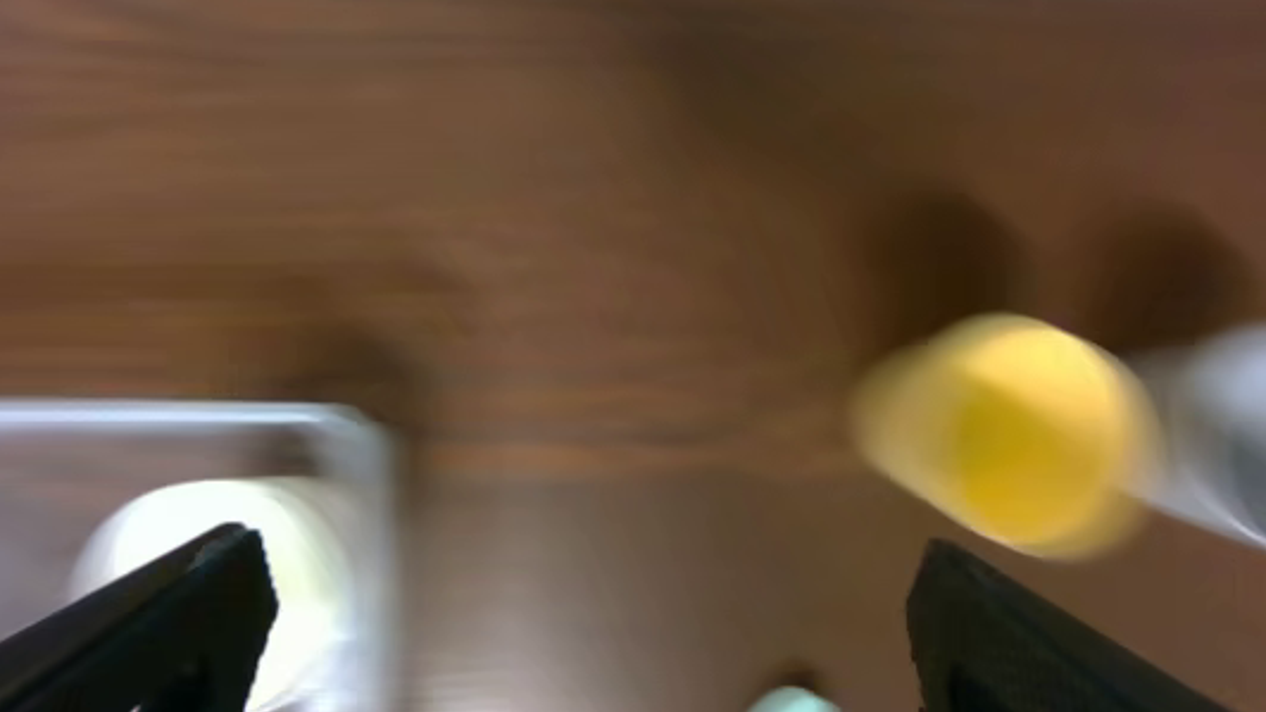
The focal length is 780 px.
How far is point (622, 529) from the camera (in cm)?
33.8
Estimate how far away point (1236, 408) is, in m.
0.305
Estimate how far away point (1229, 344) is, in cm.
34.9
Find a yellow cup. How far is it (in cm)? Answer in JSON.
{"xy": [1005, 427], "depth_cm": 27.7}
